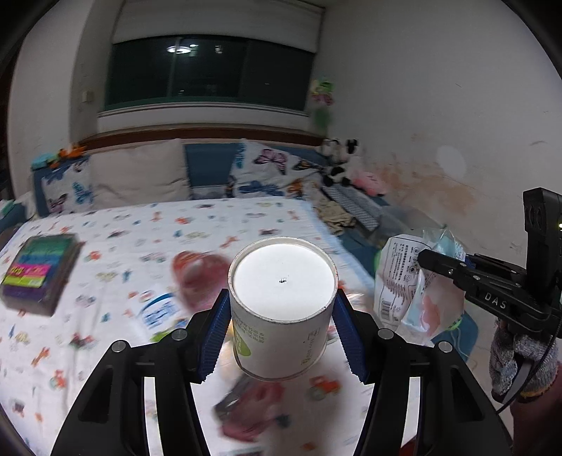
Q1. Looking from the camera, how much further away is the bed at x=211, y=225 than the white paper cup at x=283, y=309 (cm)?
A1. Roughly 41.6 centimeters

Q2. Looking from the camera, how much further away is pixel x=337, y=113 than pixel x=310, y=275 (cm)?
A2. Roughly 146.4 centimeters

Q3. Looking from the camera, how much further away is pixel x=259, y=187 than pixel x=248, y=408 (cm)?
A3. Roughly 104.8 centimeters

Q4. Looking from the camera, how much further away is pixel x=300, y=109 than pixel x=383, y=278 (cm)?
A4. Roughly 175.5 centimeters

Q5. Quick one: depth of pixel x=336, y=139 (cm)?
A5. Roughly 155.9 centimeters

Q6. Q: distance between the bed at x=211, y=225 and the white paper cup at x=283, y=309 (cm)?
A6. Roughly 45.2 centimeters

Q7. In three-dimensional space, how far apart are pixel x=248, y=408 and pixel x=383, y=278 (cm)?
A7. Roughly 21.8 centimeters

